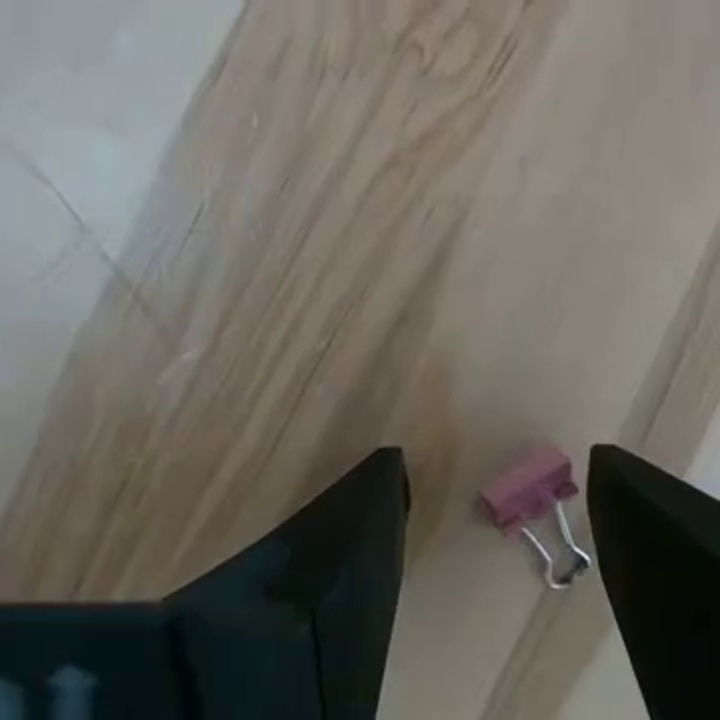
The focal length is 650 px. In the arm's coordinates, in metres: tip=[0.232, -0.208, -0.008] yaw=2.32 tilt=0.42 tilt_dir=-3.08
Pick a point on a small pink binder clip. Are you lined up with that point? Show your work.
Small pink binder clip: at (529, 491)
Spot straight below the gripper: (499, 477)
Error right in the picture ~ 0.005 m
Error up in the picture ~ -0.002 m
Picture right, in the arm's axes = (cos(yaw), sin(yaw)) = (cos(2.32), sin(2.32)) = (-0.681, 0.732)
Picture up, in the arm's axes = (-sin(yaw), cos(yaw)) = (-0.732, -0.681)
Move = error right * picture right + error up * picture up = 0.005 * (-0.681, 0.732) + (-0.002) * (-0.732, -0.681) = (-0.002, 0.005) m
Goal = tip + move = (0.232, -0.208) + (-0.002, 0.005) = (0.230, -0.203) m
Length of the move = sqrt((-0.002)**2 + 0.005**2) = 0.005 m
Lined up (within 0.02 m)? 0.005 < 0.02, so yes
